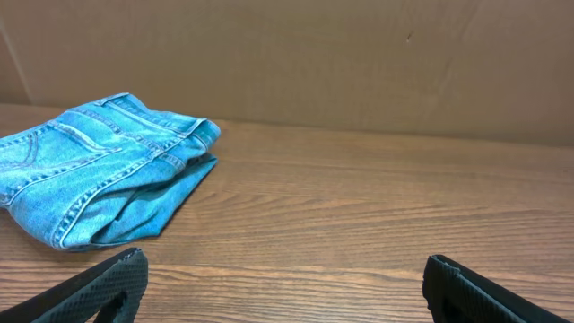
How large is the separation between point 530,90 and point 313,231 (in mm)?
595

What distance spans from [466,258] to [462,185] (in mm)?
182

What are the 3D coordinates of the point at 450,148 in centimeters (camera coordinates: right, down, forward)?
(34.4, -2.9, 61.2)

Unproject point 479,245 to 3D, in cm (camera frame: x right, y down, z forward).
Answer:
(24.1, 10.4, 36.3)

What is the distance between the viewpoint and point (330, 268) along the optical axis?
1.007ft

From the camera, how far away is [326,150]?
1.778 feet

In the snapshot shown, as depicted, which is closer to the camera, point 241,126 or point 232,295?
point 232,295

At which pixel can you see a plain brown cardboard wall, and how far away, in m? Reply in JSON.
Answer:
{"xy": [359, 63], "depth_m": 0.553}

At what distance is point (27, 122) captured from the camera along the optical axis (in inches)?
19.89

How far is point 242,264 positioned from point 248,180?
152 millimetres

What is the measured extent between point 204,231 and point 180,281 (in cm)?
6.9

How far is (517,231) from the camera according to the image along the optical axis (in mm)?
396

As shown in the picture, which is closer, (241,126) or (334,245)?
(334,245)

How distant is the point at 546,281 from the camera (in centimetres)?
32.4

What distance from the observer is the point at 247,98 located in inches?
23.16

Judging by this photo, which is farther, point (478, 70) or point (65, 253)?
point (478, 70)

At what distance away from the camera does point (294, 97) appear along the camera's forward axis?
0.590 metres

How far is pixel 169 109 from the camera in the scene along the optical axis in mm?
596
